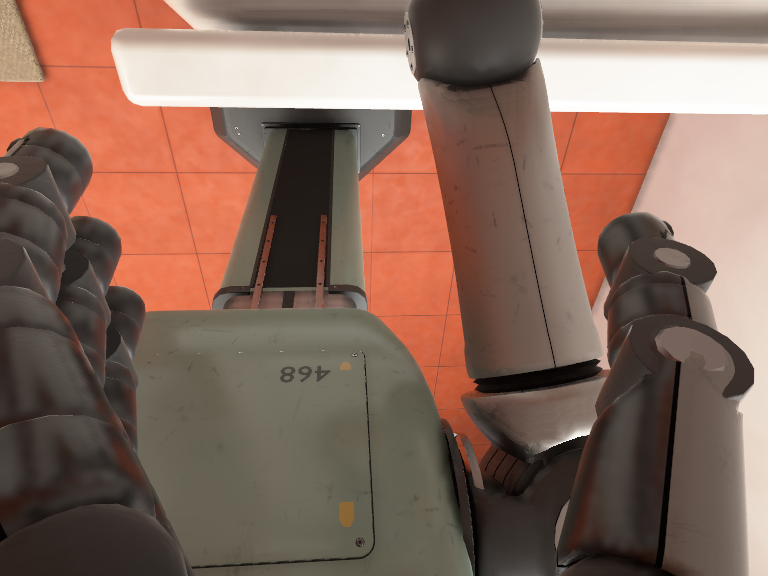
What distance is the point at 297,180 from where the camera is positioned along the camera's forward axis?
101.2 centimetres

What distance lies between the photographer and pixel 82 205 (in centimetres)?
162.5

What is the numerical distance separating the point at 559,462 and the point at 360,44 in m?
0.449

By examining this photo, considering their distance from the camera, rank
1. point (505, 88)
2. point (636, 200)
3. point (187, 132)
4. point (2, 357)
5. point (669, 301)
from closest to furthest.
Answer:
1. point (2, 357)
2. point (669, 301)
3. point (505, 88)
4. point (187, 132)
5. point (636, 200)

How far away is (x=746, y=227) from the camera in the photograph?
127.3 centimetres

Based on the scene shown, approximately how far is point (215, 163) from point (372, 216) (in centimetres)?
54.6

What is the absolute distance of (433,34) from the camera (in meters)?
0.323

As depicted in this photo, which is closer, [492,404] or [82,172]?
[82,172]

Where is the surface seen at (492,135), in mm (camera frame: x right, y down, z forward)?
(71, -100, 318)

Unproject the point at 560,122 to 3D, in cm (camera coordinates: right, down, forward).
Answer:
(56.5, -53.0, 155.7)

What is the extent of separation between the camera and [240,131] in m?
1.250

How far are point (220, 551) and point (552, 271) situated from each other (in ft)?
0.814

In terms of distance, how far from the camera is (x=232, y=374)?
0.343 metres

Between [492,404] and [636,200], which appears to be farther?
[636,200]

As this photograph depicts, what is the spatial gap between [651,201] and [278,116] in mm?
1269

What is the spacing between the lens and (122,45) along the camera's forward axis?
50.3 centimetres

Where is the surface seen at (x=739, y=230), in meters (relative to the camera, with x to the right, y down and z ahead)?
(0.947, -0.153, 1.295)

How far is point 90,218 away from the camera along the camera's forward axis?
0.125 meters

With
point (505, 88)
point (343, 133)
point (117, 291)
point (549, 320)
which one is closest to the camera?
point (117, 291)

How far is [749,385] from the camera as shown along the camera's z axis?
0.274ft

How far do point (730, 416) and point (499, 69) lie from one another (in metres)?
0.303

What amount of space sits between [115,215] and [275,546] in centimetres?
169.0

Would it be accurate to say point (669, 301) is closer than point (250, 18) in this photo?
Yes
